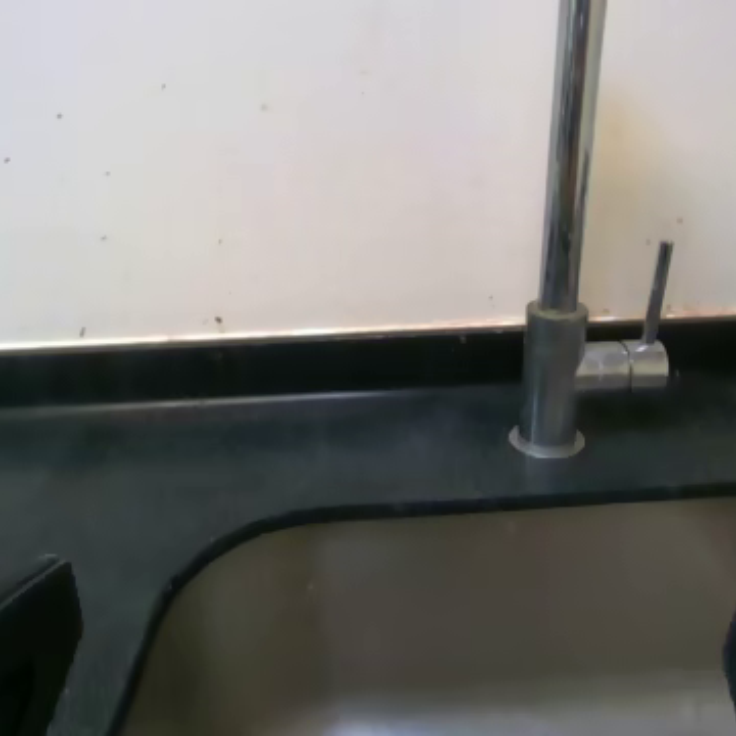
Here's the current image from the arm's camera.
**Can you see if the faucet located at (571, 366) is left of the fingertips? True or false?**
false

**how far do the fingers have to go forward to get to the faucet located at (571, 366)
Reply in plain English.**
Measured along the approach axis, the fingertips are short of the faucet located at (571, 366) by 327 millimetres.

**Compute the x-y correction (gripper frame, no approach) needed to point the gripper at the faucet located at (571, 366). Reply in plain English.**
The sideways and vertical offset from the gripper's axis to the faucet located at (571, 366) is 106 millimetres to the right and 130 millimetres down.

